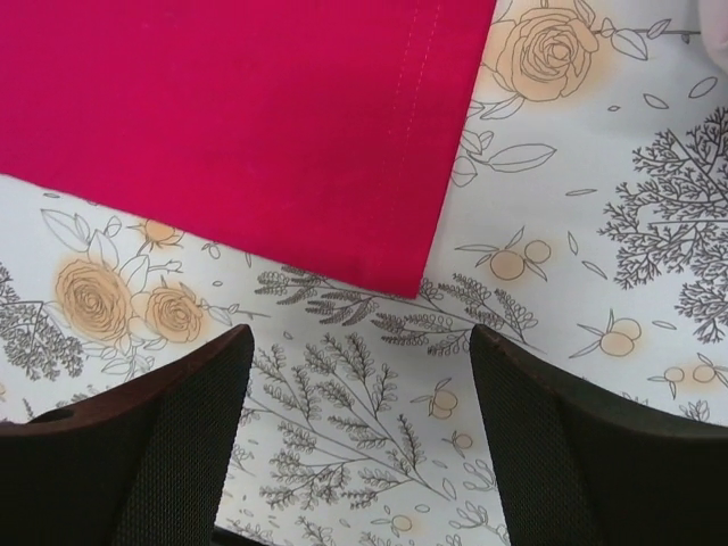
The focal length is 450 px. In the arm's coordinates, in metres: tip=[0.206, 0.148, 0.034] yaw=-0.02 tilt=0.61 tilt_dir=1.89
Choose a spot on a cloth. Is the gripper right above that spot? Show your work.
Cloth: at (281, 130)
Spot straight below the gripper: (375, 310)
Gap right in the picture ~ -0.034 m
Gap up in the picture ~ 0.065 m
Picture right, in the arm's axes = (cos(yaw), sin(yaw)) = (cos(-0.02), sin(-0.02)) = (1.000, -0.020)
Picture up, in the arm's axes = (-sin(yaw), cos(yaw)) = (0.020, 1.000)
Move = gap right * picture right + gap up * picture up = -0.034 * (1.000, -0.020) + 0.065 * (0.020, 1.000) = (-0.033, 0.066) m
Target = tip + move = (0.206, 0.148) + (-0.033, 0.066) = (0.173, 0.214) m
Length of the move = sqrt((-0.033)**2 + 0.066**2) = 0.074 m
Lined up (within 0.02 m)? 0.074 >= 0.02, so no
